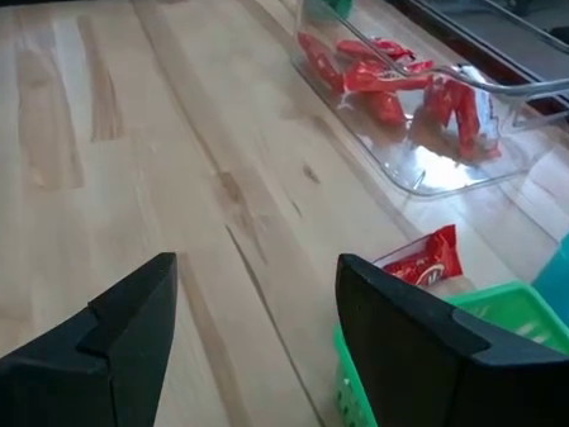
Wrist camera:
to line up with the gripper, the green basket at (510, 304) should go in the frame to the left.
From the camera's view, the hand is located, with respect to the red candy bar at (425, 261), on the left.
The vertical direction in the image that takes the gripper away from the green basket at (510, 304) is up.
